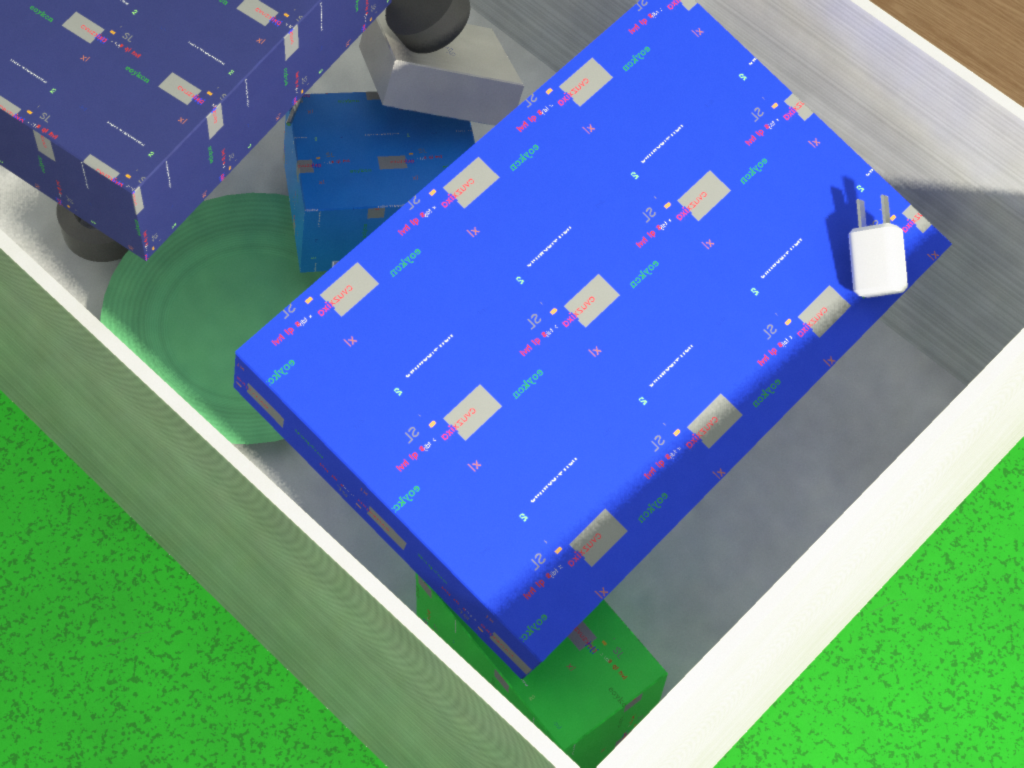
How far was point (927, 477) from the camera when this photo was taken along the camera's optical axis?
847 mm

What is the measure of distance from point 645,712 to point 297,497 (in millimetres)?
232

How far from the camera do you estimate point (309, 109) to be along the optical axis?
1052 millimetres

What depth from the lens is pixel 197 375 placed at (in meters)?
1.037

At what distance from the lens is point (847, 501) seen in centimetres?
101.6

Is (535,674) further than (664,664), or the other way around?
(664,664)

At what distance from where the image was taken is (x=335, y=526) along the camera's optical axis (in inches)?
39.27

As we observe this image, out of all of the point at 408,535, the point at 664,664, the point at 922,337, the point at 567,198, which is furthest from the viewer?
the point at 922,337

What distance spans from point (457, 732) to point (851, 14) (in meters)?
0.413

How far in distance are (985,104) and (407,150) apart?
1.083 feet

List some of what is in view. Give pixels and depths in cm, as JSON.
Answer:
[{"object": "box", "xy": [443, 74], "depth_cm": 101.7}]

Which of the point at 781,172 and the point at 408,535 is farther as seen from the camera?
the point at 781,172

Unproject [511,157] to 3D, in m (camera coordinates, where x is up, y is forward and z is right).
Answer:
(0.112, 0.899, 0.000)

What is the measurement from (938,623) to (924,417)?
4.96 inches

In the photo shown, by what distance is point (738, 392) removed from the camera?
34.67 inches

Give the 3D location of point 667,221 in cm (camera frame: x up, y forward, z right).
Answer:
(8.1, 90.2, 7.7)

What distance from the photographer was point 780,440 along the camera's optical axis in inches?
40.70

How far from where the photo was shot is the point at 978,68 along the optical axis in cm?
221.9
